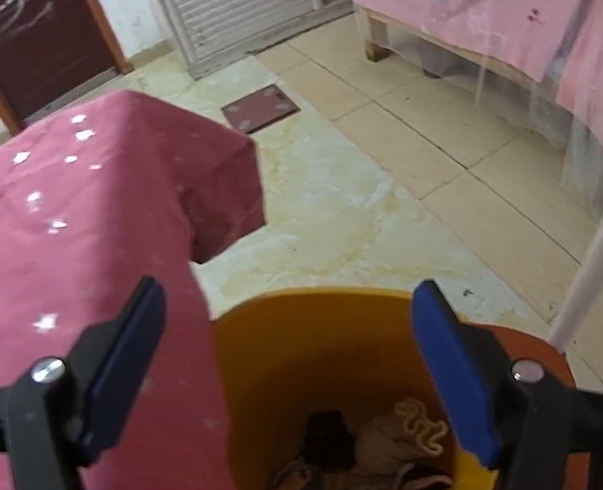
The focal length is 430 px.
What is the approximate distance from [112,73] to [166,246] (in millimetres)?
2496

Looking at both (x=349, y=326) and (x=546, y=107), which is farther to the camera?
(x=546, y=107)

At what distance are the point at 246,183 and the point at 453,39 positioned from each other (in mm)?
1017

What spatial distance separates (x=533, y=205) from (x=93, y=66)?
7.992 feet

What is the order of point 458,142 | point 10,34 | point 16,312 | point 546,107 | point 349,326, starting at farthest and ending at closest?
point 10,34 → point 458,142 → point 546,107 → point 349,326 → point 16,312

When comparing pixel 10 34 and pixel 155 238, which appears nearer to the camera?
pixel 155 238

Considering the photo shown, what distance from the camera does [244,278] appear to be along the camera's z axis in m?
1.14

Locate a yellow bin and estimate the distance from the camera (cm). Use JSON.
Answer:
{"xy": [315, 304], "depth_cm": 29.8}

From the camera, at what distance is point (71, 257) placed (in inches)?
8.22

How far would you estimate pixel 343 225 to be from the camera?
117.6 centimetres

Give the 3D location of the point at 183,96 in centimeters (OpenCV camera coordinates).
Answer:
(-56.6, -70.3, 188.8)

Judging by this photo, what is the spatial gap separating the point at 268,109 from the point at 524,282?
1153 mm

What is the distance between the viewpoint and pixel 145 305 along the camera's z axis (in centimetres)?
10.2

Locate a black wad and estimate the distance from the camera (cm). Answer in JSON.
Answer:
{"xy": [329, 439], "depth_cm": 40.5}

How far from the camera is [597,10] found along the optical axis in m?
0.70

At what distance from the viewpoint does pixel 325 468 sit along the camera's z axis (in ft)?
1.30

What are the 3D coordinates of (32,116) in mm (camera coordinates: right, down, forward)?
(-1688, -748, 2182)

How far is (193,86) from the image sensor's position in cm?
192.3

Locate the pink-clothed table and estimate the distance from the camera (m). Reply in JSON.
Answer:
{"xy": [40, 232], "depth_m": 0.230}

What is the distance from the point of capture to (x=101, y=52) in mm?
2166
